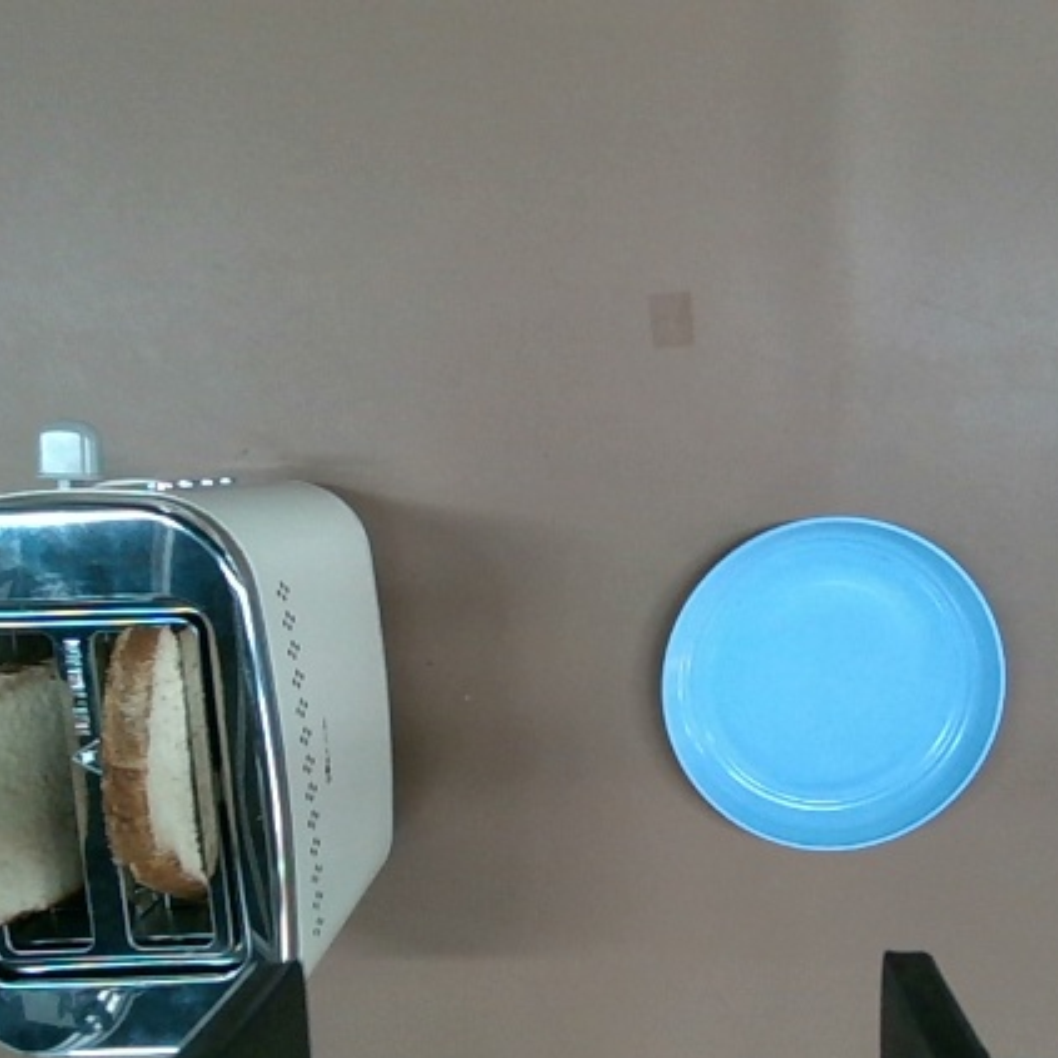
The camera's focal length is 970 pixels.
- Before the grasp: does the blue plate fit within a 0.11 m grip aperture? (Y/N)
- N.
